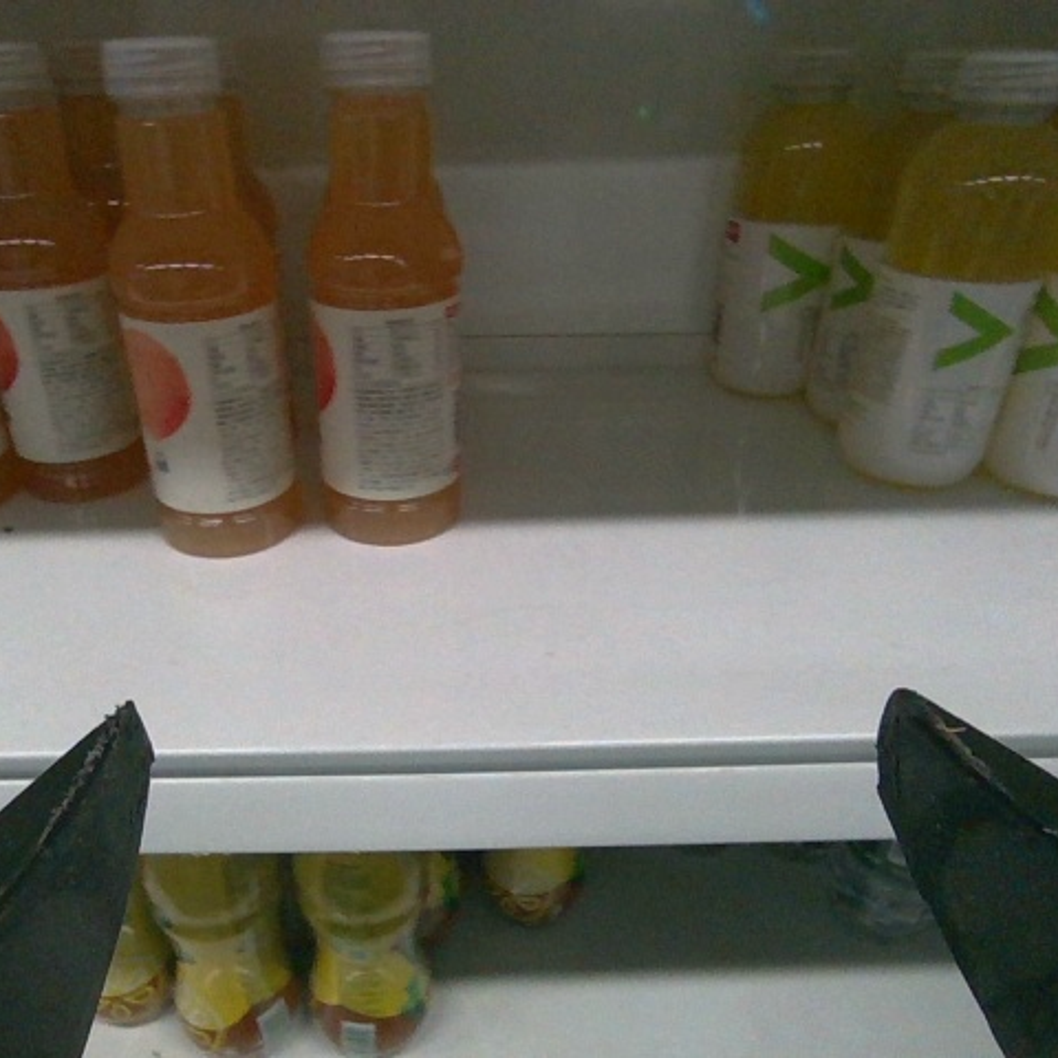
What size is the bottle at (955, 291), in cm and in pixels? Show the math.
Actual size ≈ 18.3 cm
Edges: (905, 483), (1017, 55)
Apparent size = √((1017 - 905)² + (483 - 55)²) = 442 px
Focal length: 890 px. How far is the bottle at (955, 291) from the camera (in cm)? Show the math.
Distance from the camera = focal length · actual size / apparent size = 890 · 18.3 / 442 = 36.8 cm
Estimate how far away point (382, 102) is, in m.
0.318
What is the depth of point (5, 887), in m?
0.071
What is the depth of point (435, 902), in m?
0.508
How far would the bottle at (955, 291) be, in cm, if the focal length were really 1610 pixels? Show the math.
Distance from the camera = focal length · actual size / apparent size = 1610 · 18.3 / 442 = 66.7 cm
